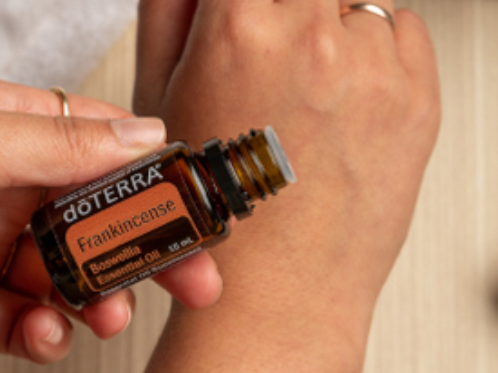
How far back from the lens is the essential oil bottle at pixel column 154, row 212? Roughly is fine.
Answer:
31 centimetres.
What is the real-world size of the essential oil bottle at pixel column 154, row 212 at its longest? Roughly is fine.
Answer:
That's around 6 centimetres.
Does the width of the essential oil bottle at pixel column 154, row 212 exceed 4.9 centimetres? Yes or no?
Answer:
no
